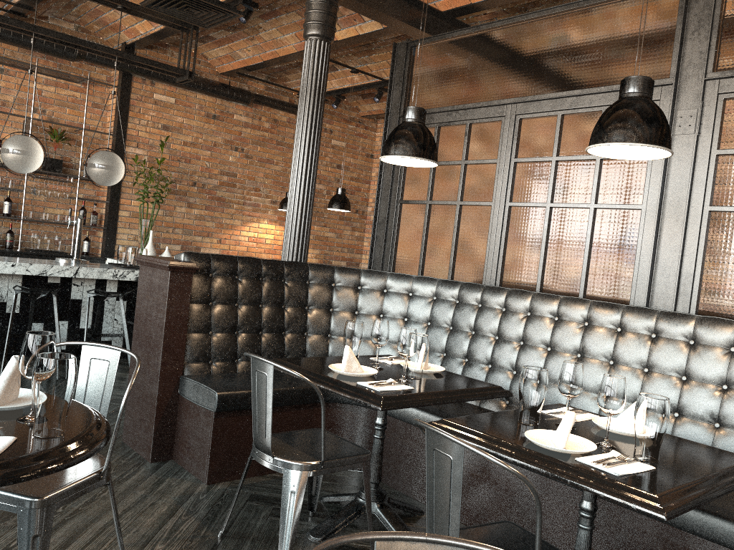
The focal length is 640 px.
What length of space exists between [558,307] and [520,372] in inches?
16.7

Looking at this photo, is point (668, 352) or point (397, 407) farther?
point (668, 352)

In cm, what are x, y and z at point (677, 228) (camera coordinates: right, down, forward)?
(172, -26, 352)

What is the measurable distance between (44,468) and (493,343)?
9.02 ft

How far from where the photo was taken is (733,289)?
3.30 meters

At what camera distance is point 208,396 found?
11.1 feet

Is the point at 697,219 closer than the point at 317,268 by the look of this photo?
Yes

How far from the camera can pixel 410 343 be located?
285 centimetres

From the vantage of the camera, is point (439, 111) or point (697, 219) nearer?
point (697, 219)

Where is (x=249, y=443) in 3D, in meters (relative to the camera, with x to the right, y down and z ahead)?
(-0.65, 0.94, 3.52)

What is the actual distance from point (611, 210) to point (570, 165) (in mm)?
418

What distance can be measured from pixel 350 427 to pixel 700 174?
244 cm

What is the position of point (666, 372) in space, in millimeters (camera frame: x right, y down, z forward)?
(1433, 464, 3036)

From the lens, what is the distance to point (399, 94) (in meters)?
5.26

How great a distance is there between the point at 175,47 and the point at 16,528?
22.3ft

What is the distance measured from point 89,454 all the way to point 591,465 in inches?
56.3

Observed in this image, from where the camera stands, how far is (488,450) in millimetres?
2090

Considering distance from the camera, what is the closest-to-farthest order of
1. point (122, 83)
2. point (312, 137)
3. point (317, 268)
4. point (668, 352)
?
point (668, 352)
point (317, 268)
point (312, 137)
point (122, 83)

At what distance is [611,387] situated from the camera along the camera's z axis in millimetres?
2128

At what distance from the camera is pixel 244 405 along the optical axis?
3444mm

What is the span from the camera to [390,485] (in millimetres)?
3652

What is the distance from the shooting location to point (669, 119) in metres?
3.55

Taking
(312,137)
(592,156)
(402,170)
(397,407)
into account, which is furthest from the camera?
(402,170)
